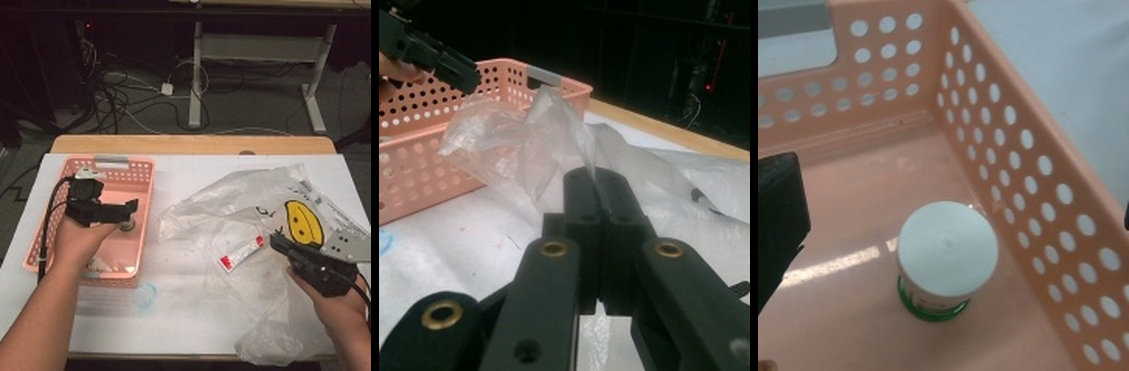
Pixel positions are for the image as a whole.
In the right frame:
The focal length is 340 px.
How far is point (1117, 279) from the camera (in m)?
0.126
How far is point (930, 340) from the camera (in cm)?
16.5
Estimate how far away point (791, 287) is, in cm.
16.9
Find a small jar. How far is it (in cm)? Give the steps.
Location: (947, 253)
Edges: (899, 260), (997, 260)
Apparent span = 997 - 899 = 98 px
True span ≈ 3.8 cm
Depth = focal length × true span / apparent span = 340 × 3.8 / 98 = 13.2 cm
